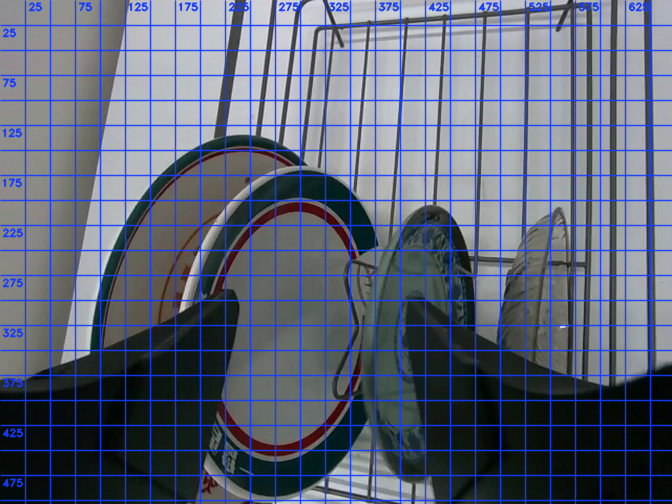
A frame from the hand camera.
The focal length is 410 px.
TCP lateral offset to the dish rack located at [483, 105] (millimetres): right: 121
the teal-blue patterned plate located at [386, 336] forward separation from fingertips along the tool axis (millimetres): 22
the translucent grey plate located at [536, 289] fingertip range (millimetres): 96
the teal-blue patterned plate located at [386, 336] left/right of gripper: right
